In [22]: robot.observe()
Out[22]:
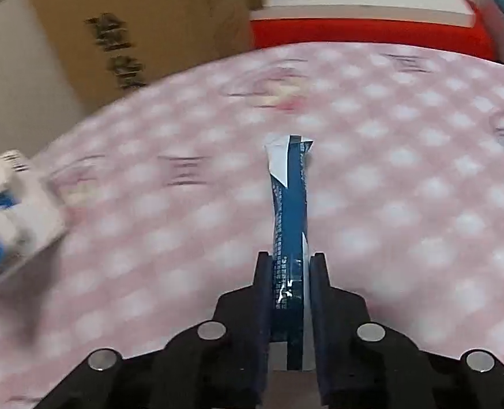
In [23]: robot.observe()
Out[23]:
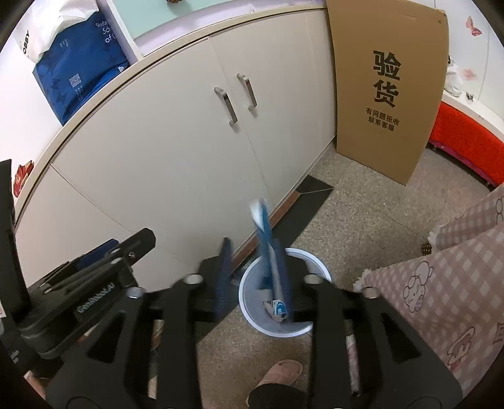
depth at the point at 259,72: 0.415 m
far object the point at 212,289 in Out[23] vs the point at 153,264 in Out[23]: the point at 153,264 in Out[23]
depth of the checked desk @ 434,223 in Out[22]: 0.136 m
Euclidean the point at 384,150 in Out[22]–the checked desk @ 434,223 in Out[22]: 0.046 m
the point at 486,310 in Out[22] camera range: 0.110 m
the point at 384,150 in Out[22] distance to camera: 0.164 m
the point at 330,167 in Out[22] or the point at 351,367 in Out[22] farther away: the point at 330,167 in Out[22]
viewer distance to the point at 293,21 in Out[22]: 0.934 m
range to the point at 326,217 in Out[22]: 0.149 m
